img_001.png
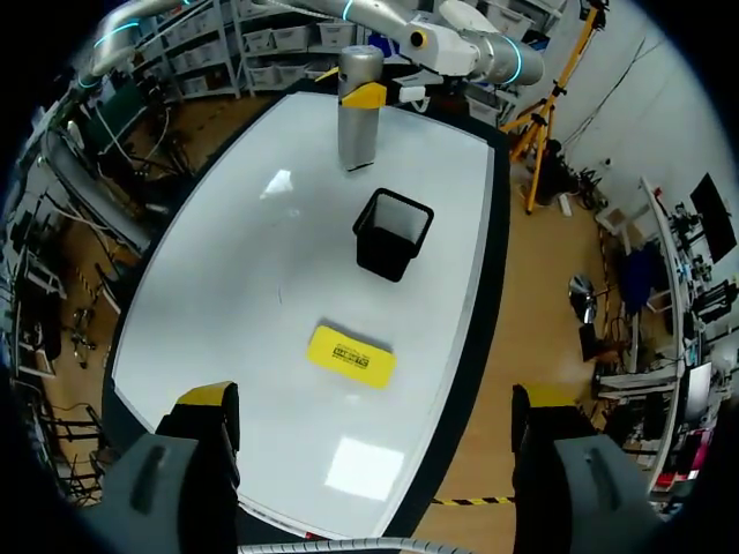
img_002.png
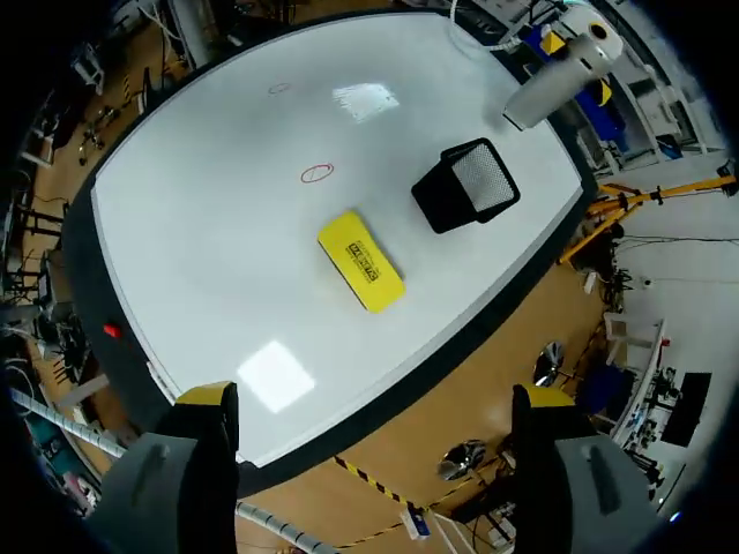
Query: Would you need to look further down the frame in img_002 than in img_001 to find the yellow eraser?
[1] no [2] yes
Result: [1] no
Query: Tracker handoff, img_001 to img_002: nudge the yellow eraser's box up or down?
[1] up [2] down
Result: [1] up
